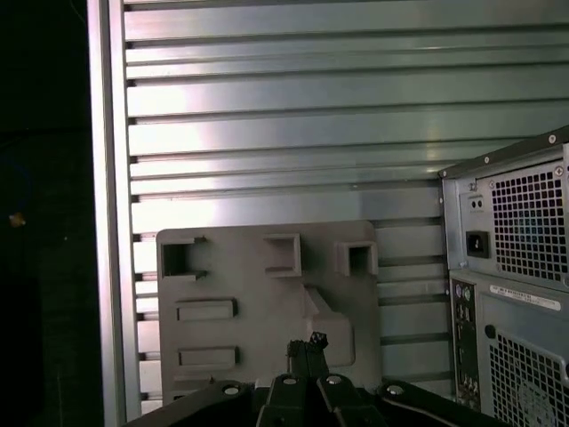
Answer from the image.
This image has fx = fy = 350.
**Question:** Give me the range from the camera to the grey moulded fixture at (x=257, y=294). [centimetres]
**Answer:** 34.6 cm

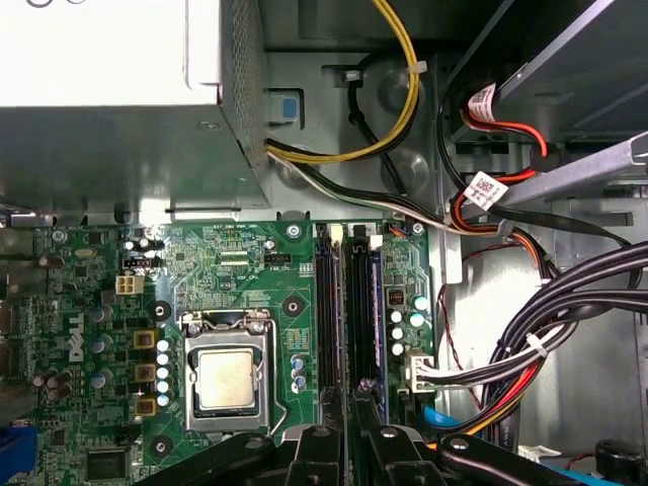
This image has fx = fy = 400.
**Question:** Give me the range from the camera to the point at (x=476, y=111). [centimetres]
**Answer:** 18.8 cm

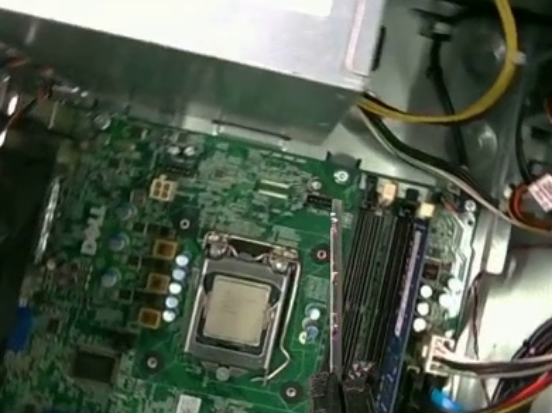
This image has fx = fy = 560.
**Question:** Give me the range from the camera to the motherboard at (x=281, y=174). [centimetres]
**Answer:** 30.5 cm

